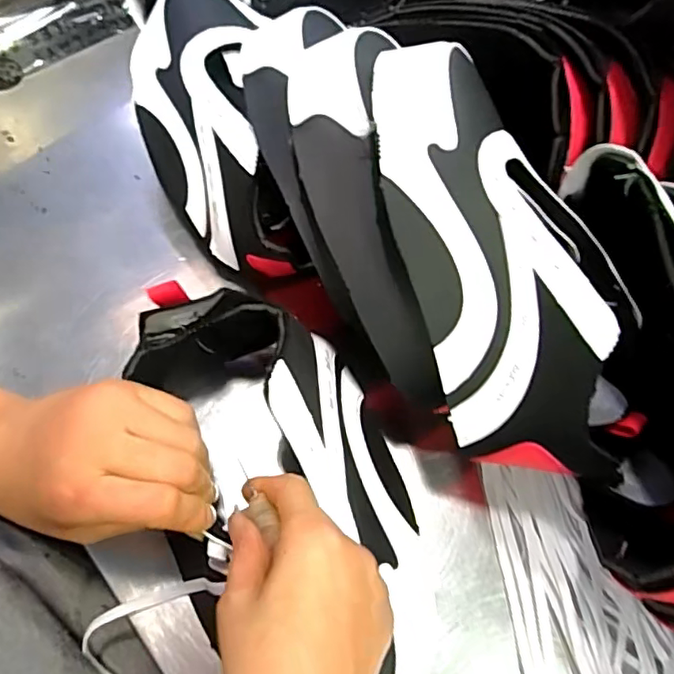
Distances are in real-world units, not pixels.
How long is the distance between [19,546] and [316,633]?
10.62 inches

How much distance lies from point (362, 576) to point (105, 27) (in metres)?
0.54

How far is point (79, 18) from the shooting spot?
20.22 inches

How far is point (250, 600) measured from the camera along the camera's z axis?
228 mm

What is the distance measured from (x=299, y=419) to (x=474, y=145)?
16.6 cm

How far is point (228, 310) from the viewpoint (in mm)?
322

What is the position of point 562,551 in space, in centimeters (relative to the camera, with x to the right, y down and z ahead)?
(13.5, 12.8, 33.6)

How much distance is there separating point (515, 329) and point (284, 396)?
12.0 centimetres

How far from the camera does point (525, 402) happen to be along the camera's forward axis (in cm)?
27.7

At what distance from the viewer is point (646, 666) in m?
0.31

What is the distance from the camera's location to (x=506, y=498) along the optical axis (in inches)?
14.02

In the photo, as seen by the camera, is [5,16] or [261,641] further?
[5,16]

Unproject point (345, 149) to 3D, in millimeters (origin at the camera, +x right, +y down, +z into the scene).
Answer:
(5, -101, 303)

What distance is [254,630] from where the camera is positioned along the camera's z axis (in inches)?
8.43

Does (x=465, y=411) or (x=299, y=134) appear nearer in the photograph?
(x=465, y=411)

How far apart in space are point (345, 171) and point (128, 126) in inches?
10.28

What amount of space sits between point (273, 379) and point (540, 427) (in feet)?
0.44

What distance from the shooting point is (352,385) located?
0.35 metres

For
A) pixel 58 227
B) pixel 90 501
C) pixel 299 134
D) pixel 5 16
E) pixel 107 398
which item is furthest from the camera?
pixel 5 16

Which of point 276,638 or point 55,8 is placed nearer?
point 276,638

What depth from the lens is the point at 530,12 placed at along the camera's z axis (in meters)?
0.35

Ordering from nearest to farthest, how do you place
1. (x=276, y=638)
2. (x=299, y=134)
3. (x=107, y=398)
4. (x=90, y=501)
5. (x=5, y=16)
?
(x=276, y=638)
(x=90, y=501)
(x=107, y=398)
(x=299, y=134)
(x=5, y=16)

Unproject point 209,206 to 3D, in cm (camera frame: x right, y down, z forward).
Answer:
(-8.4, -8.7, 37.2)
